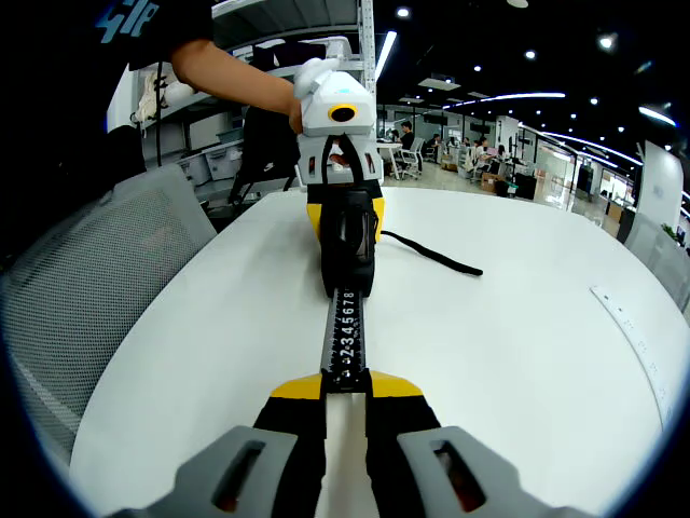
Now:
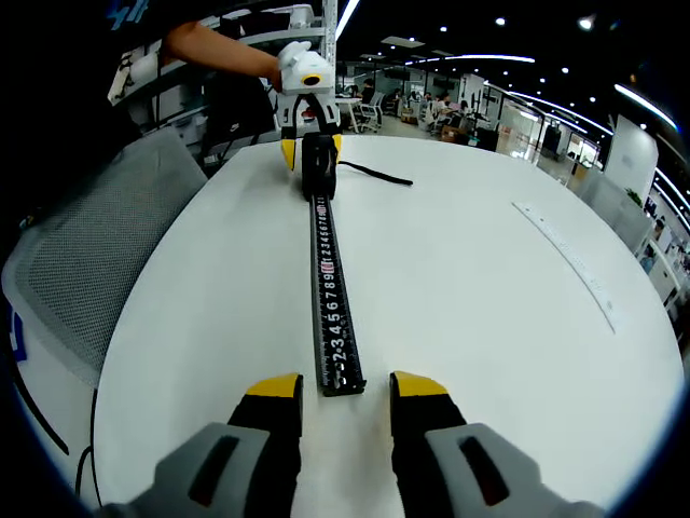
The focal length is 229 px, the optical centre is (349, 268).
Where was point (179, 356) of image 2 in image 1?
out of view
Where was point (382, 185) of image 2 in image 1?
[439, 271]
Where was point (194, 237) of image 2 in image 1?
[173, 331]
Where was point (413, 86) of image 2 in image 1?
[451, 132]
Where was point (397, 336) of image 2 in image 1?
out of view
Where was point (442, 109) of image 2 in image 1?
[481, 155]
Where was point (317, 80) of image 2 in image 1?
[351, 114]
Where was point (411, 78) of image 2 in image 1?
[449, 123]
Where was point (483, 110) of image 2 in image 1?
[519, 154]
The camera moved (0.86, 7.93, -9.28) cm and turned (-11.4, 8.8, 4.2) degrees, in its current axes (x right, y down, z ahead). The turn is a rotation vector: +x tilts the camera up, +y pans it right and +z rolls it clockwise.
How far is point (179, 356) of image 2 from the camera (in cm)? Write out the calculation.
Match in image 1: out of view, so can't triangulate
Depth ≈ 13.1 cm
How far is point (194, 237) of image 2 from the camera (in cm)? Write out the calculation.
Match in image 1: (173, 331)
Lens distortion: too large to triangulate
Depth ≈ 23.8 cm
